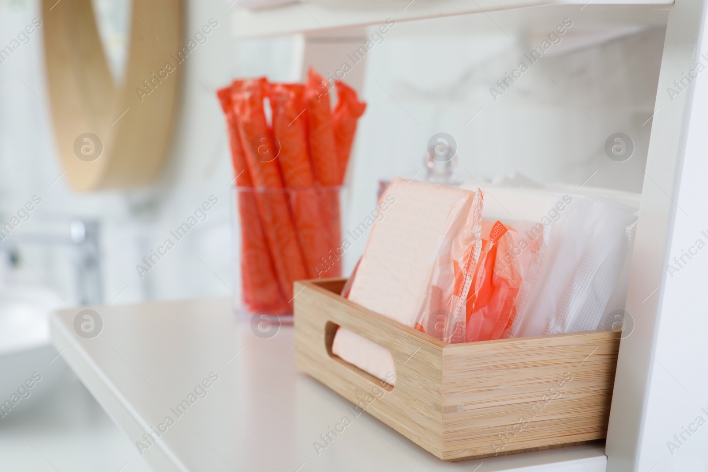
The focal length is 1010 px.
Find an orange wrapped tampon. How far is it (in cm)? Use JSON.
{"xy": [251, 225], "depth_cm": 79.1}
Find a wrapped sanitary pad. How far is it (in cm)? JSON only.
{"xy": [411, 261], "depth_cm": 58.9}
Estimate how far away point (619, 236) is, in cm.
56.3
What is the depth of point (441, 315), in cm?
56.6
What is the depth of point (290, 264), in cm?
78.7
